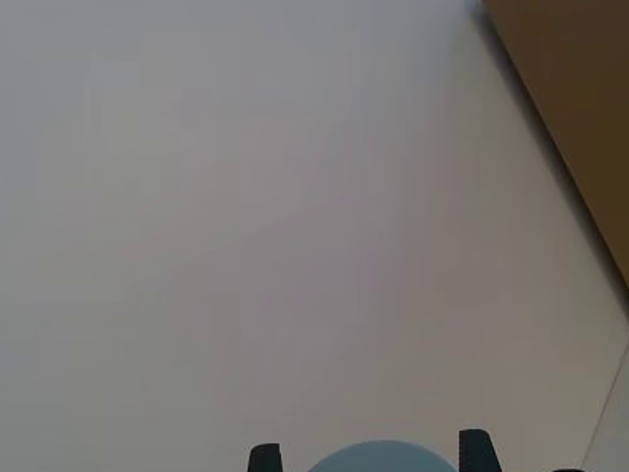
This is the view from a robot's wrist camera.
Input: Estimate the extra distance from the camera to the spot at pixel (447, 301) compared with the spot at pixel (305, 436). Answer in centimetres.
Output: 16 centimeters
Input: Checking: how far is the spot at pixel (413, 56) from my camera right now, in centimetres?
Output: 68 centimeters
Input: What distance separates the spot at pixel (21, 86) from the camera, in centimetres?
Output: 39 centimeters
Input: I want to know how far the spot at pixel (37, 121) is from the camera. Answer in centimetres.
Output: 39 centimeters
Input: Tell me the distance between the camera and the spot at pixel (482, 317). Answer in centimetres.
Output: 66 centimeters
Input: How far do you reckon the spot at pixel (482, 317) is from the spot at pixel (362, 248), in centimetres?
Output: 18 centimeters
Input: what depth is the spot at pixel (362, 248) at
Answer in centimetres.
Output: 57 centimeters
